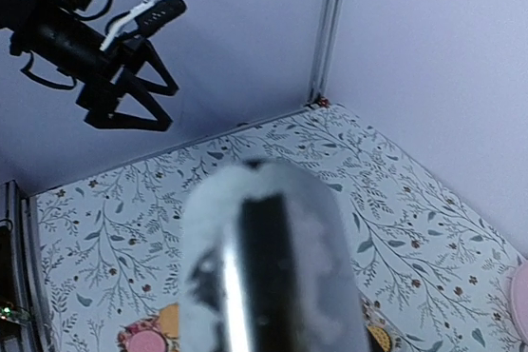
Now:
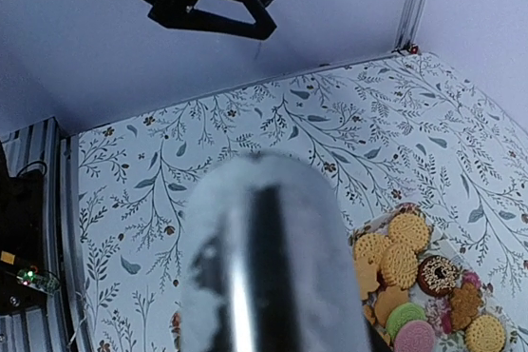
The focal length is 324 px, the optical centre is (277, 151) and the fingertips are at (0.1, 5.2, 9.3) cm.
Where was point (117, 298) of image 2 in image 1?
[76, 325]
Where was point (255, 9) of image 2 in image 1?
[157, 110]
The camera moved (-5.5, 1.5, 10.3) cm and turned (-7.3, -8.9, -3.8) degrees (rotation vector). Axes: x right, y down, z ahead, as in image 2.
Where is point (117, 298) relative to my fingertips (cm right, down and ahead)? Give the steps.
In image 1: (76, 325)
Lens distortion: too large to triangulate
Depth by eye: about 27.2 cm
Right of the camera: about -15.9 cm
Down from the camera: about 14.5 cm
Offset = (right, down, depth) - fingertips = (-15.9, 14.5, 27.2) - (0.1, 5.2, 9.3) = (-16.0, 9.3, 17.9) cm
Between the fingers? no
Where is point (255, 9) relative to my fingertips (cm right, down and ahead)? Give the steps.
In image 1: (157, 110)
Lens distortion: too large to triangulate
Depth by eye: about 21.3 cm
Right of the camera: about -1.5 cm
Down from the camera: about -10.0 cm
Offset = (right, down, depth) - fingertips = (-1.5, -10.0, 21.3) - (0.1, 5.2, 9.3) = (-1.6, -15.2, 12.0) cm
Between the fingers? no
